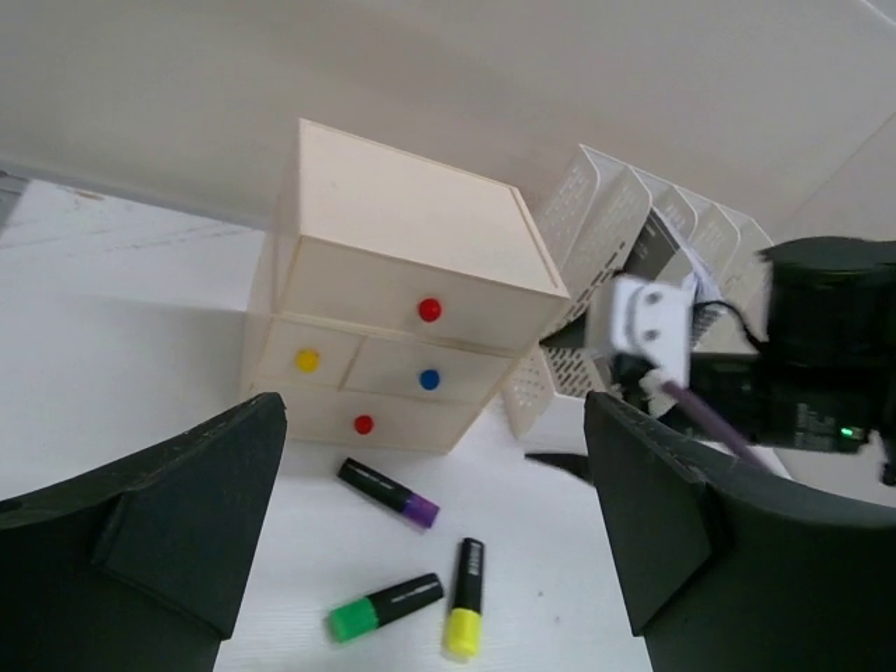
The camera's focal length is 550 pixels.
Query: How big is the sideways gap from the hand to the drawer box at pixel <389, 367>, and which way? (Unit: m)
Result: Left by 0.05m.
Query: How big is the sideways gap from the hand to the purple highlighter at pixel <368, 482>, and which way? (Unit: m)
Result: Left by 0.07m.
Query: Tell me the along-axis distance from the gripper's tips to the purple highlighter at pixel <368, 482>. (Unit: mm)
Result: 144mm.
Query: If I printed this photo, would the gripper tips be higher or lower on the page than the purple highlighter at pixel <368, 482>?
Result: Higher.
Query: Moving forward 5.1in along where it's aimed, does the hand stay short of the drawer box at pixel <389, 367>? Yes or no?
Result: Yes.
